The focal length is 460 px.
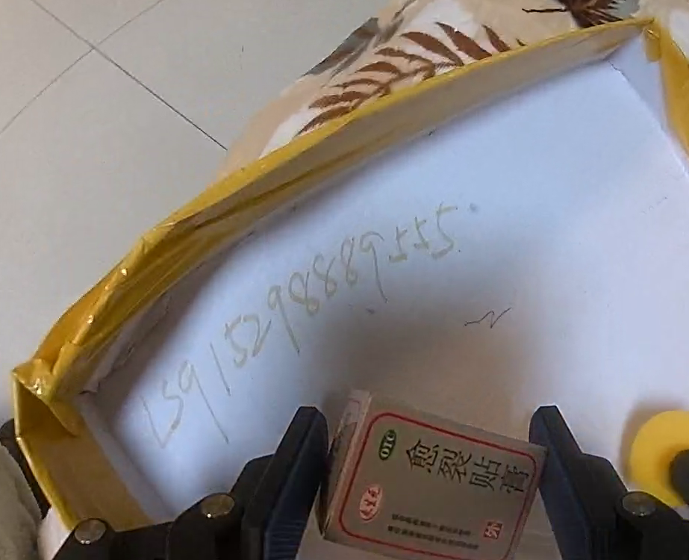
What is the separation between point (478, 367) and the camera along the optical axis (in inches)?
5.98

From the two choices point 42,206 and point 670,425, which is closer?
point 670,425

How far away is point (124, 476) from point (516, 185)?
0.172 meters

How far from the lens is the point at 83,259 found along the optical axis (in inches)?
20.79

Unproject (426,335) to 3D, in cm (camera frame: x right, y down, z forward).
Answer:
(2.7, 1.8, 15.0)

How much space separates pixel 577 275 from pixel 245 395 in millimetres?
136

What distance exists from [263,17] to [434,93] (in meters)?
0.709

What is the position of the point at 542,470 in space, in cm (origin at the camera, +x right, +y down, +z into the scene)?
(4.4, 4.5, 9.3)

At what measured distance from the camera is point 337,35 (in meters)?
0.716

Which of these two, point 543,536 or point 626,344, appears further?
point 626,344

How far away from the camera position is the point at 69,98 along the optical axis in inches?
22.75

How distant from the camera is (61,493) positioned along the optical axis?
78mm

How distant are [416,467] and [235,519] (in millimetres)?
40

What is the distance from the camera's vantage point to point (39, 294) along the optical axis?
1.652ft

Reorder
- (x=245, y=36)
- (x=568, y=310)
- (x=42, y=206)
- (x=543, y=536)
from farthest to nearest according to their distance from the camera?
(x=245, y=36)
(x=42, y=206)
(x=568, y=310)
(x=543, y=536)

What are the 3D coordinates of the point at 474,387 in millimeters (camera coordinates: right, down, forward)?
(44, 37, 150)

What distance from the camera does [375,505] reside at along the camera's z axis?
9.0cm

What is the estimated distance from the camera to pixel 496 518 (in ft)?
0.294

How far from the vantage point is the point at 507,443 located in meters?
0.094

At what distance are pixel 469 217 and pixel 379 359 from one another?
63 millimetres

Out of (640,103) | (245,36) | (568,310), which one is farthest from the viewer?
(245,36)

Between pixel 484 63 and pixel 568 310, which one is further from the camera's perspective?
pixel 568 310

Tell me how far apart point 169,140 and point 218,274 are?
1.780 ft
